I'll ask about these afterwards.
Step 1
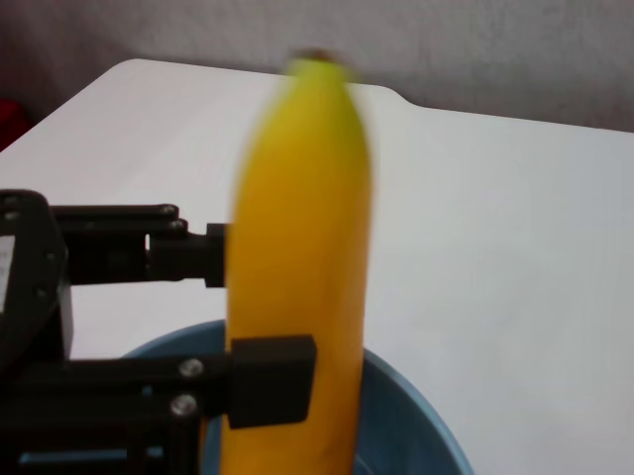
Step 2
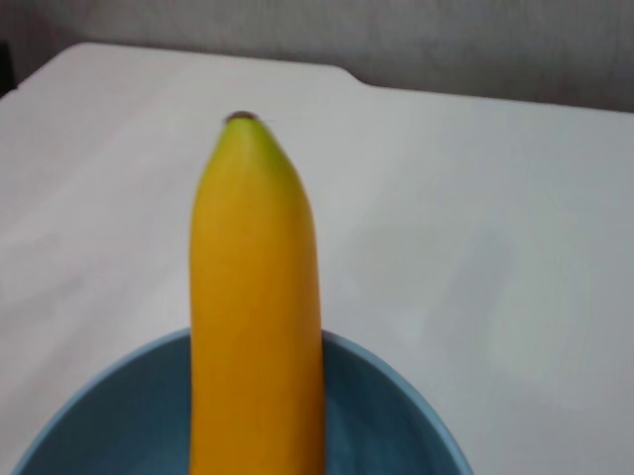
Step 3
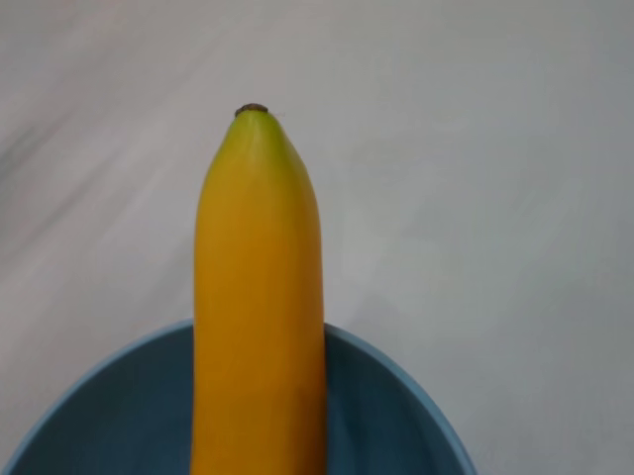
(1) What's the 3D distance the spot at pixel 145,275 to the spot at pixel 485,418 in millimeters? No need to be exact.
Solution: They're about 177mm apart.
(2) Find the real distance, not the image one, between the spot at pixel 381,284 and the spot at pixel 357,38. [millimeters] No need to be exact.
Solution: Looks like 180mm.
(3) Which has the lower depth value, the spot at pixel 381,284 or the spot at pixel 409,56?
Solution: The spot at pixel 381,284.
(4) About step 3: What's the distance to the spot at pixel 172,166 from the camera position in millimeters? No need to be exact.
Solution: Roughly 348mm.
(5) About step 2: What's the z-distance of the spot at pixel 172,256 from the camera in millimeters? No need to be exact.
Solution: Estimated at 423mm.
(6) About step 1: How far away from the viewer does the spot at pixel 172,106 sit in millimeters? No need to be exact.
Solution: I'd estimate 634mm.
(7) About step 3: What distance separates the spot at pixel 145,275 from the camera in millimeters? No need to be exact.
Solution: It's roughly 305mm from the lens.
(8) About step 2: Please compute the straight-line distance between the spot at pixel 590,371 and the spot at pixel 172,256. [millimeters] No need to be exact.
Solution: I get 273mm.
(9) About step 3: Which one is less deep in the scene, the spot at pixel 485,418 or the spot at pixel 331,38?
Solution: Closer: the spot at pixel 485,418
